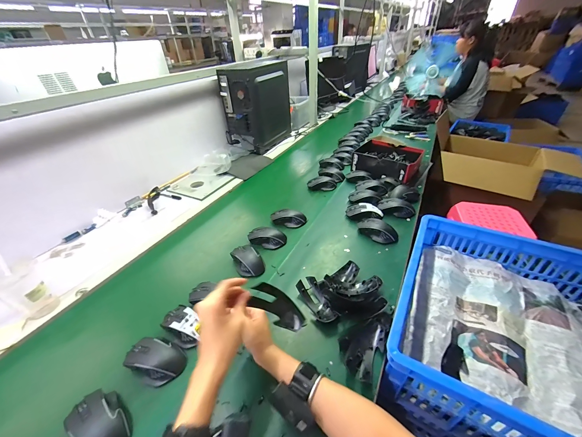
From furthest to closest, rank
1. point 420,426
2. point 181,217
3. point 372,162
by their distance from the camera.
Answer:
point 372,162 > point 181,217 > point 420,426

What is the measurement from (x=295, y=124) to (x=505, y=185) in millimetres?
1255

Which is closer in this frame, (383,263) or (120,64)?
(383,263)

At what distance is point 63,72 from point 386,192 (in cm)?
118.1

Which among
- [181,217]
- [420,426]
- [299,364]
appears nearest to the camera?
[299,364]

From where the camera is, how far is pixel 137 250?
0.780 meters

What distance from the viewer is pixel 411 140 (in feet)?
4.310

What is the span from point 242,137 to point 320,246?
74.7cm

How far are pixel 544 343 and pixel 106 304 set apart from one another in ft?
3.312

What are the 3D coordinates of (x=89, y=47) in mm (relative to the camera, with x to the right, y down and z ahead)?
(-743, -629, 921)

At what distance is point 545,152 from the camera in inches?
51.13

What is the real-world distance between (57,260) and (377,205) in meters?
0.999

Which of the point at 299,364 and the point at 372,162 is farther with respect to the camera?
the point at 372,162

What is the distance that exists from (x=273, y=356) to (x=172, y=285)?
39.3cm

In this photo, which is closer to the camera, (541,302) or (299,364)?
(299,364)

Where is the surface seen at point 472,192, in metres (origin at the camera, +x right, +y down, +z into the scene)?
(1.109, -0.157, 1.523)

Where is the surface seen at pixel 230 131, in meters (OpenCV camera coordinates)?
(-0.305, -0.439, 1.268)

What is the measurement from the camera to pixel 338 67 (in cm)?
199.7

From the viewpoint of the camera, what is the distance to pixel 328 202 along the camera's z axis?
89.9 centimetres

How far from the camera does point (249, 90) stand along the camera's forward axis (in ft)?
3.635

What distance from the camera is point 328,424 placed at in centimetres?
37.3

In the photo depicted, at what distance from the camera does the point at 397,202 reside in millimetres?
824

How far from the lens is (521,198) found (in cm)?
138.9
